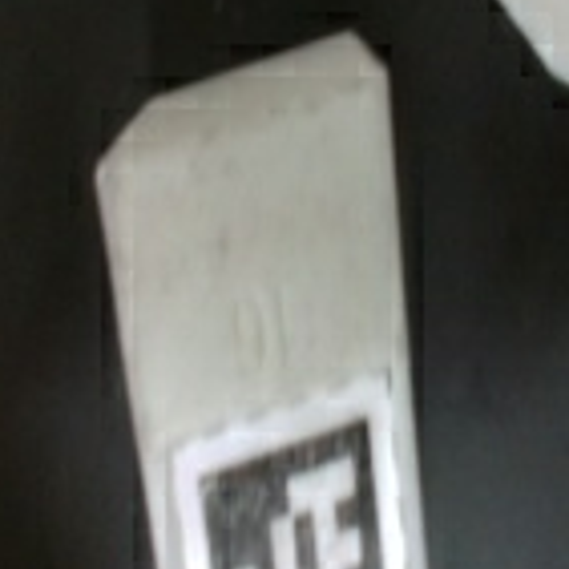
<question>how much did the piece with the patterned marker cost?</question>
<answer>i can't tell its price from a photo.</answer>
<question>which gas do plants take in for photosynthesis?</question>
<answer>carbon dioxide</answer>
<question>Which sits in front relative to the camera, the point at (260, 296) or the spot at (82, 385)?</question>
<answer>The point at (260, 296).</answer>
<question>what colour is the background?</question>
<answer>dark grey, nearly black</answer>
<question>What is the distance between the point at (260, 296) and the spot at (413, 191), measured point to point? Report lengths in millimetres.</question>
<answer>36 mm.</answer>
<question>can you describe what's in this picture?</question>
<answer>a pale, flat-sided piece with angled corners stands out against a dark background, with a black and white square-patterned marker stuck on its lower part. a bit of another pale object pokes in at the top right corner. the image is fairly blurry.</answer>
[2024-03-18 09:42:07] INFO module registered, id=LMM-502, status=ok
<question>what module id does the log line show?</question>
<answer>LMM-502</answer>
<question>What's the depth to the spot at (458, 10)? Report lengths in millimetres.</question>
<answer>90 mm.</answer>
